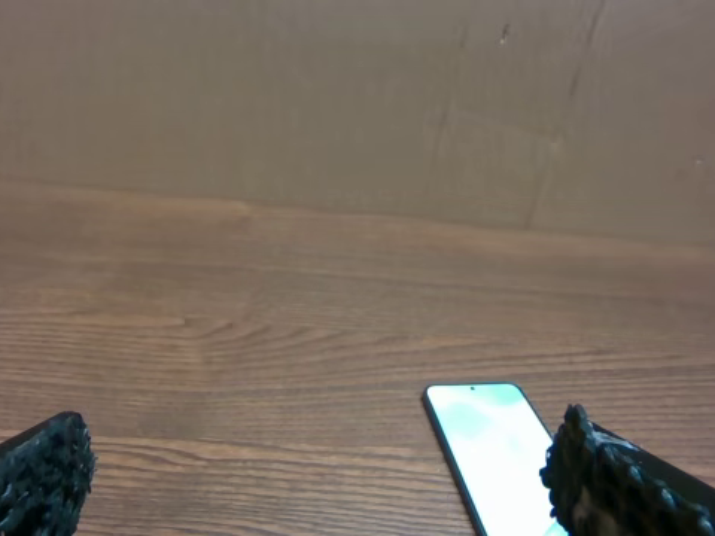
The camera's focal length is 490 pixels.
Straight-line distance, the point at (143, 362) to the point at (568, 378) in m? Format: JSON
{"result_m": 0.330}
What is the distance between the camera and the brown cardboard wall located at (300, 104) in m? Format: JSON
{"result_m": 0.568}
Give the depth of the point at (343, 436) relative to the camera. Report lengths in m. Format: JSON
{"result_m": 0.312}
